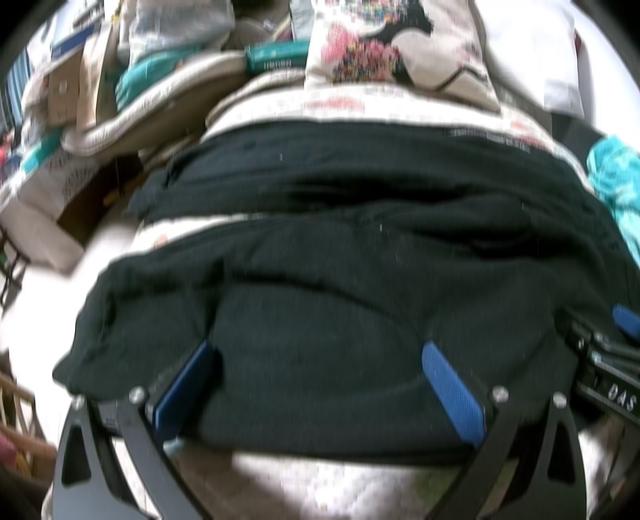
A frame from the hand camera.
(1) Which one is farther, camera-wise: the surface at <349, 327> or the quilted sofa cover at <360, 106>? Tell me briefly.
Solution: Looks like the quilted sofa cover at <360, 106>.
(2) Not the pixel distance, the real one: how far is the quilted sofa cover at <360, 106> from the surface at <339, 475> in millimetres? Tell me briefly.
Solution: Looks like 390mm.
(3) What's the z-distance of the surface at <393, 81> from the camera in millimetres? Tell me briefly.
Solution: 330mm or so.
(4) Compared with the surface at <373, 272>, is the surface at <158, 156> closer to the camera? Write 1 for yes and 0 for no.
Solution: 0
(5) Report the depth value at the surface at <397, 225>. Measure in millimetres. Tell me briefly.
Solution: 139mm from the camera.
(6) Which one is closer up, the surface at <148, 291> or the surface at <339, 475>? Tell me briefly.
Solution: I'd say the surface at <339, 475>.
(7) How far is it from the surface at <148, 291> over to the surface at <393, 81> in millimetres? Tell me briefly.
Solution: About 470mm.
